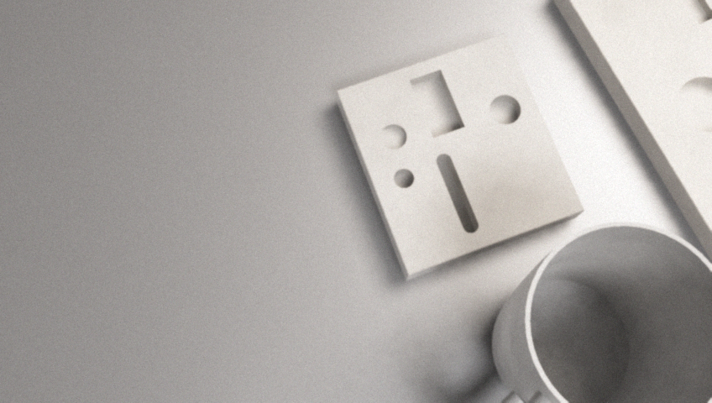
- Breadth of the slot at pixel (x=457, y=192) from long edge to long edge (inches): 0.3in
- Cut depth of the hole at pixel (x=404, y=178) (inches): 0.4in
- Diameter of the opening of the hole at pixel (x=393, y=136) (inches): 0.6in
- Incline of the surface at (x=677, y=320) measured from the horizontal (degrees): 87 degrees
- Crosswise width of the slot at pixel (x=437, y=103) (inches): 0.7in
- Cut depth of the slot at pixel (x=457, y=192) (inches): 0.5in
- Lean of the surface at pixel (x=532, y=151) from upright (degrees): 90 degrees
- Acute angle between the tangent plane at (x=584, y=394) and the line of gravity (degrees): 90 degrees
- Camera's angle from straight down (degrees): 14 degrees
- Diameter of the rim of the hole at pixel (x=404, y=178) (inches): 0.4in
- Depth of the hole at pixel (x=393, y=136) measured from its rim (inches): 0.2in
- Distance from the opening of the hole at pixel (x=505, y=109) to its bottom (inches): 0.4in
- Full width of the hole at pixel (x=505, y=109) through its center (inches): 0.7in
